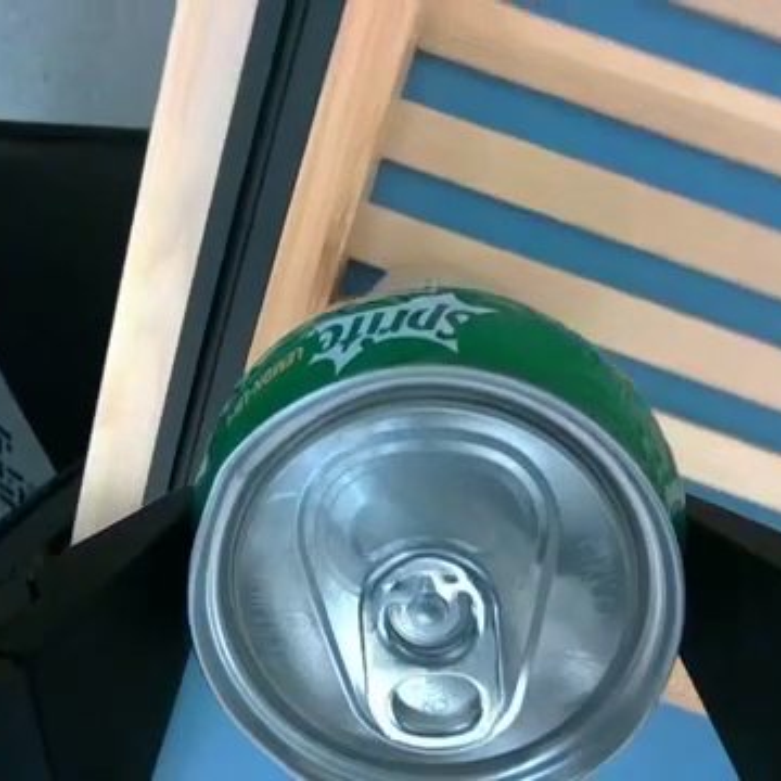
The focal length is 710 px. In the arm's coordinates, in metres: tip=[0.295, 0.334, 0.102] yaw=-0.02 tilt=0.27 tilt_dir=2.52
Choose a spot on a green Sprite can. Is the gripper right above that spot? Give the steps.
Green Sprite can: pixel (437, 541)
Spot straight below the gripper: (427, 518)
Offset right in the image ≈ 0.005 m
Offset up in the image ≈ 0.009 m, ignoring height (the point only appears below the landing spot because of the viewpoint)
Image right, in the arm's axes = (cos(yaw), sin(yaw)) = (cos(-0.02), sin(-0.02)) = (1.000, -0.020)
Image up, in the arm's axes = (-sin(yaw), cos(yaw)) = (0.020, 1.000)
Move = offset right × image right + offset up × image up = 0.005 × (1.000, -0.020) + 0.009 × (0.020, 1.000) = (0.005, 0.009) m
New position = tip + move = (0.295, 0.334) + (0.005, 0.009) = (0.300, 0.343) m
Distance to move = √(0.005² + 0.009²) = 0.010 m
Lined up (within 0.02 m)? 0.010 < 0.02, so yes
